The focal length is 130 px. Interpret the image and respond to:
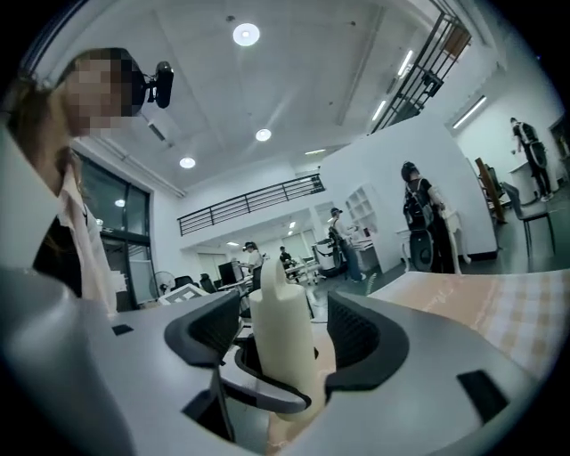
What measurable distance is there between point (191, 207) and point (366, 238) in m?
6.375

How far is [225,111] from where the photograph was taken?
137.91 inches

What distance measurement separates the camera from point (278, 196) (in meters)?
5.070

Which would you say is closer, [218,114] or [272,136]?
[218,114]

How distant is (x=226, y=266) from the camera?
2.757 m

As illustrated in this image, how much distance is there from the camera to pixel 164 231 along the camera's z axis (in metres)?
4.079

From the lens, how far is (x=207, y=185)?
17.556 ft

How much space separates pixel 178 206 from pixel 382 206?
7.350m

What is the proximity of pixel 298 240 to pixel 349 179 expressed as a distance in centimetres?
549.8

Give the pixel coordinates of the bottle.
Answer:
[283,334]

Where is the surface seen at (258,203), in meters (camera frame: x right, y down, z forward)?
(-0.928, -0.804, 4.986)

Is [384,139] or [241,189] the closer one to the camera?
[384,139]

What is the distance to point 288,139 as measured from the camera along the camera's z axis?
5419mm

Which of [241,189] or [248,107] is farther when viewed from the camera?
[241,189]

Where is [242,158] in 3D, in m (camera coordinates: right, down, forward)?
(-1.813, -2.942, 5.524)

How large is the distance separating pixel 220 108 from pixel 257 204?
3.617 meters

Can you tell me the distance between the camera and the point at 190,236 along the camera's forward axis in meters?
4.703

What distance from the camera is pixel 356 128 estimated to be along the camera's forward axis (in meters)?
5.733
